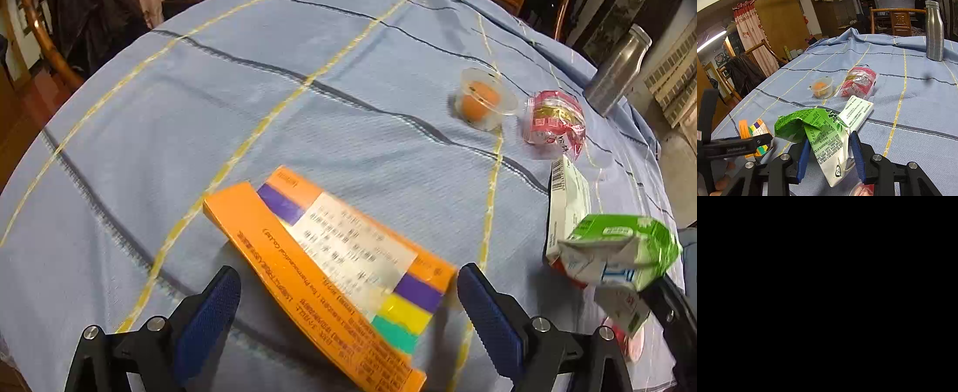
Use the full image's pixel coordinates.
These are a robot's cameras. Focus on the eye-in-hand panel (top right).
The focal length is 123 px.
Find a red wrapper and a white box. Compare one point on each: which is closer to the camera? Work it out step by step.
Red wrapper: at (859, 83), depth ≈ 22.1 cm
White box: at (857, 115), depth ≈ 18.8 cm
Compare the depths: 18.8 < 22.1
Closer: white box
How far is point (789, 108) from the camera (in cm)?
28.5
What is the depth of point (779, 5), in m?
1.542
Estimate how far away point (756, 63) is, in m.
0.906
